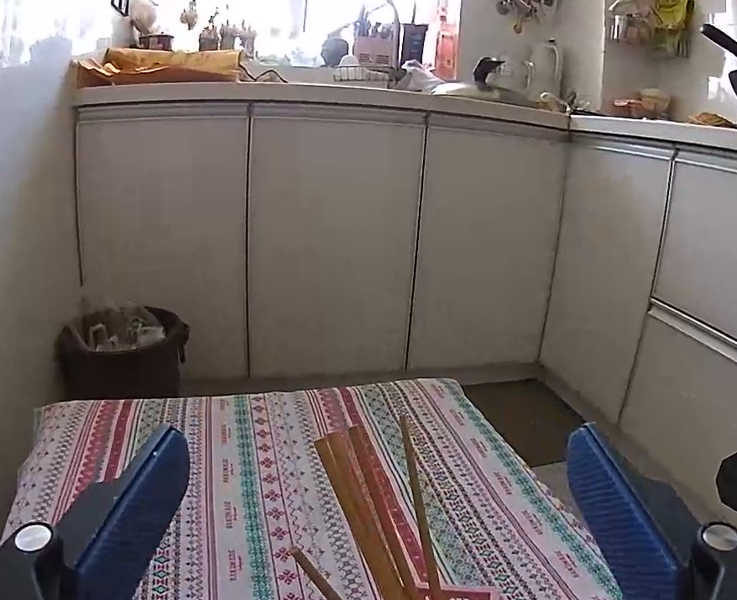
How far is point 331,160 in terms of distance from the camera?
1.119 m

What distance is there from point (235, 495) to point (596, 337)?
0.970 meters

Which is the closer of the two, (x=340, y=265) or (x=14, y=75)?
(x=14, y=75)

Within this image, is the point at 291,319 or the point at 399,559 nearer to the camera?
the point at 399,559

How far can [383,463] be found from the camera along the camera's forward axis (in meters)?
0.594

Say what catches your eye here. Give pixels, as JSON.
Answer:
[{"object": "dark bin", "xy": [122, 340]}]

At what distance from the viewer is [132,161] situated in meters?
1.012

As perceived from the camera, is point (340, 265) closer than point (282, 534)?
No

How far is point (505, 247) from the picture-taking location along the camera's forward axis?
1.291m

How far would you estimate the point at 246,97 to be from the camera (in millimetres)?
1024

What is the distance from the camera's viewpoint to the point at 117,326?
40.19 inches

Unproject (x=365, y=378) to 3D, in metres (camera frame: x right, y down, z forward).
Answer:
(-0.008, 0.201, 1.322)

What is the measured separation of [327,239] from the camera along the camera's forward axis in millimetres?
1176

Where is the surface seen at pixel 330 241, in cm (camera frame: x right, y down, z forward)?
(-8.7, -13.3, 117.9)

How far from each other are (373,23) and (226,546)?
1561 mm

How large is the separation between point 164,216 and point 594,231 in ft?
3.289

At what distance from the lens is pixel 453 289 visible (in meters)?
1.295

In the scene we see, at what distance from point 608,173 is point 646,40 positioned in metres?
0.686
